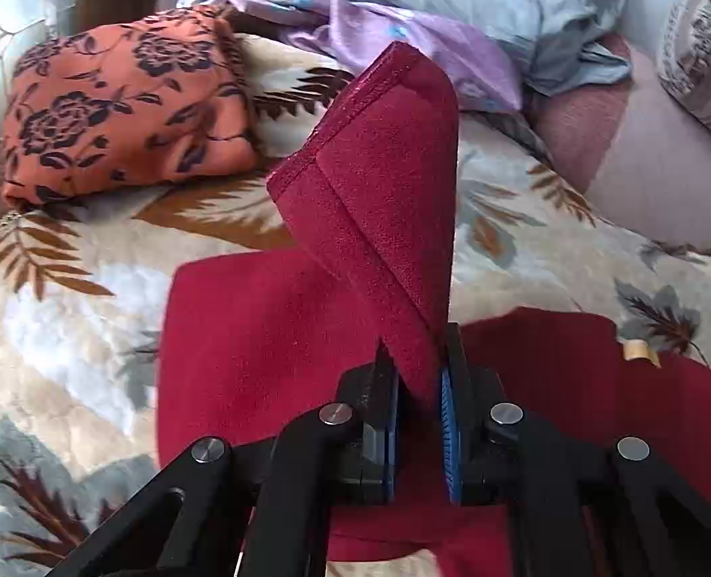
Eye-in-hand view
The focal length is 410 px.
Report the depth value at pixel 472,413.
It's roughly 0.076m from the lens.
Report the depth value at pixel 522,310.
It's roughly 0.283m from the lens.
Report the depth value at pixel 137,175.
It's roughly 0.271m from the lens.
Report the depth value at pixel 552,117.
It's roughly 0.459m from the lens.
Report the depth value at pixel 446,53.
It's roughly 0.359m from the lens.
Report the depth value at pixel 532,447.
It's roughly 0.064m from the lens.
